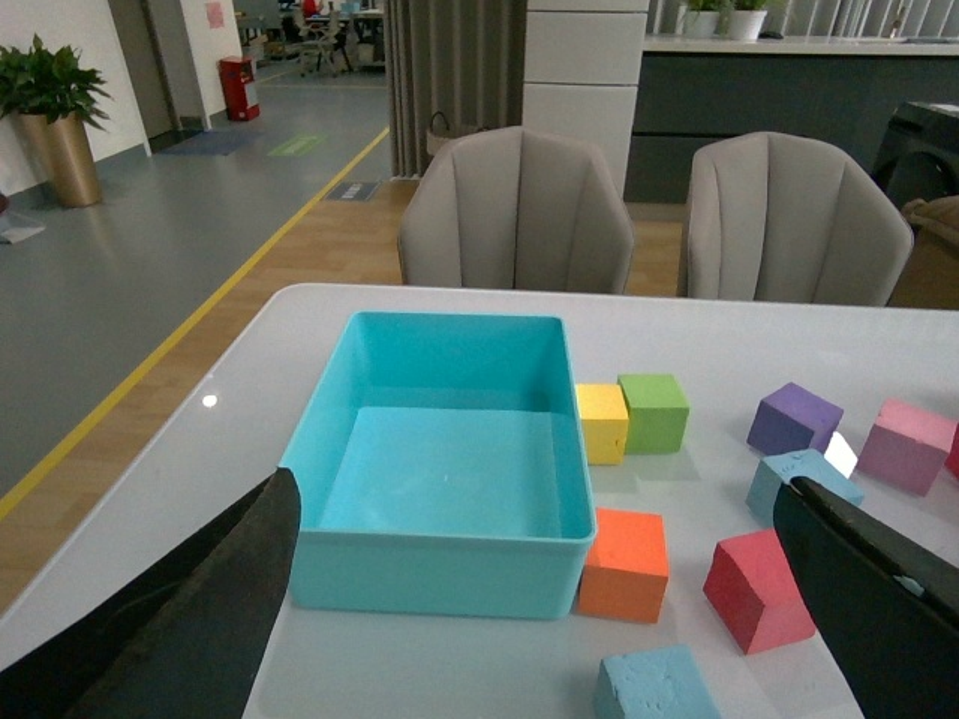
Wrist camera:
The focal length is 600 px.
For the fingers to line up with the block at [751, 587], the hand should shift 18.1 centimetres to the right.
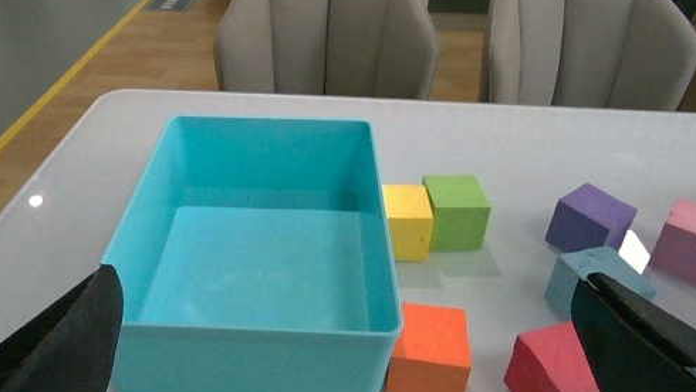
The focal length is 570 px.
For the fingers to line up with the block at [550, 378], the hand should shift 18.0 centimetres to the right.
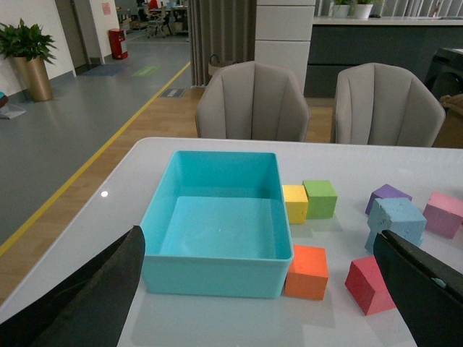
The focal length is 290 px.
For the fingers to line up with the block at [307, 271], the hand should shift 10.5 centimetres to the right.
